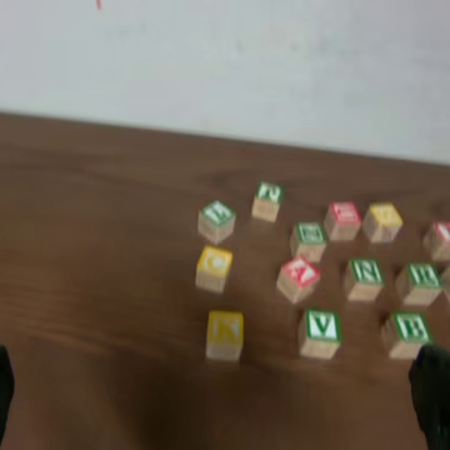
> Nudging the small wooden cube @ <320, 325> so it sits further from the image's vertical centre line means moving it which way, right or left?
right
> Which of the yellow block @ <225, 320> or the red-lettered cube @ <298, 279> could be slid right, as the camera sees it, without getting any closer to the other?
the red-lettered cube
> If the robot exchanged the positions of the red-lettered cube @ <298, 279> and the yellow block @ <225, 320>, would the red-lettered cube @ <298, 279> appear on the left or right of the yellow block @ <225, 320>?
left
